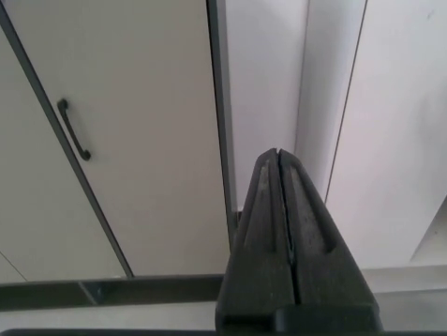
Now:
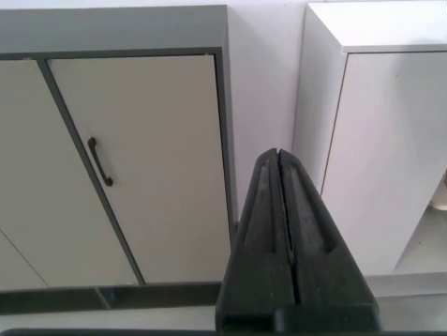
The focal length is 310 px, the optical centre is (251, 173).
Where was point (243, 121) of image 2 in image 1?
[242, 97]
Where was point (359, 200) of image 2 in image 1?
[375, 179]
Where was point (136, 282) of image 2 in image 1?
[124, 276]
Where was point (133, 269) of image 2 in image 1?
[120, 261]
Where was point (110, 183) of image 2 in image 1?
[87, 157]
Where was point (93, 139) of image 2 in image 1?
[64, 101]
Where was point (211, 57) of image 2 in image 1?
out of view
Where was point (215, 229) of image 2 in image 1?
[210, 213]
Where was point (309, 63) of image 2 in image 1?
[318, 21]
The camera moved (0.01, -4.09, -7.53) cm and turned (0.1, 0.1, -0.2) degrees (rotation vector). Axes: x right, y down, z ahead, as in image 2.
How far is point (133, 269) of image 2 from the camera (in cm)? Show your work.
Same point in image 1: (120, 261)
Lens distortion: small
With the camera's turn undone = (120, 261) rotated by (-0.1, -0.1, 0.2) degrees = (119, 261)
Shift in x = 119 - 133 = -14 px
Pixels from centre = 119 - 251 = -132 px
Depth = (focal length · move right - pixels from centre · move ahead) / shift = (310 · 0.01 - (-132) · (-7.53)) / (-14) = (3.1 - 993.96) / (-14) = -990.86 / (-14) = 70.8 cm
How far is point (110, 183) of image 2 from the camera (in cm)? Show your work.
Same point in image 1: (87, 157)
Lens distortion: small
With the camera's turn undone = (87, 157) rotated by (-0.1, -0.1, 0.2) degrees = (86, 157)
Shift in y = 157 - 183 = -26 px
Pixels from centre = 157 - 173 = -16 px
Depth = (focal length · move down - pixels from centre · move ahead) / shift = (310 · (-4.09) - (-16) · (-7.53)) / (-26) = (-1267.9 - 120.48) / (-26) = -1388.38 / (-26) = 53.4 cm
